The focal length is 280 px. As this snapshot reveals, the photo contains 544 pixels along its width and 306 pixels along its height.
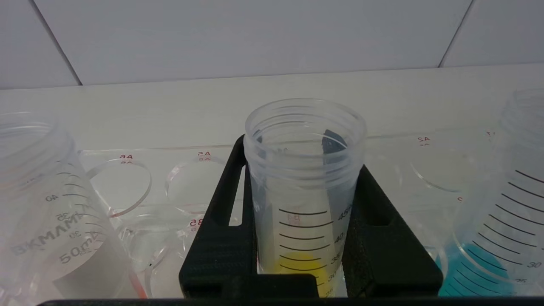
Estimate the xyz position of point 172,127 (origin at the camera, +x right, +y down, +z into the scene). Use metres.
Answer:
(-0.104, -0.025, 0.293)

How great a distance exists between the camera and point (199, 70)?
0.355m

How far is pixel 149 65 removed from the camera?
344mm

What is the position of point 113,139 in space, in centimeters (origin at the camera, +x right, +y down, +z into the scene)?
(-16.2, -1.2, 28.3)

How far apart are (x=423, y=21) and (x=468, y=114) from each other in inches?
4.88

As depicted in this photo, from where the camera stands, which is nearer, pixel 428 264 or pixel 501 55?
pixel 428 264

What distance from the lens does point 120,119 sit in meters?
0.305

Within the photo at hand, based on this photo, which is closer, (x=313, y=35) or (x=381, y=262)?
(x=381, y=262)

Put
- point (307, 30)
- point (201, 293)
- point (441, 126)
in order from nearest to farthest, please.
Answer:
point (201, 293)
point (441, 126)
point (307, 30)

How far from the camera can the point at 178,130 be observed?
28.9 cm

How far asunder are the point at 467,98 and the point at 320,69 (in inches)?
7.01

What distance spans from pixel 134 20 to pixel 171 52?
0.051 meters

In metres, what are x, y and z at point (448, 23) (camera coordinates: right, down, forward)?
(0.220, -0.157, 0.333)

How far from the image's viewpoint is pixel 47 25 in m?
0.302

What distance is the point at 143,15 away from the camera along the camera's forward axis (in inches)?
11.87

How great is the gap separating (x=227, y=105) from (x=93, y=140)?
5.69 inches

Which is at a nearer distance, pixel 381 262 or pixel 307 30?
pixel 381 262

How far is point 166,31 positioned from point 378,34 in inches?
10.09

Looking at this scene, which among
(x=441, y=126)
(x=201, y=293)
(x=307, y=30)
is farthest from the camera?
(x=307, y=30)

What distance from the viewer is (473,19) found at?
33.2cm

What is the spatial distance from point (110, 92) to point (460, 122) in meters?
0.409

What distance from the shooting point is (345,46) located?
1.136 ft

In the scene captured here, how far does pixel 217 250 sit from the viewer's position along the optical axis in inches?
2.80
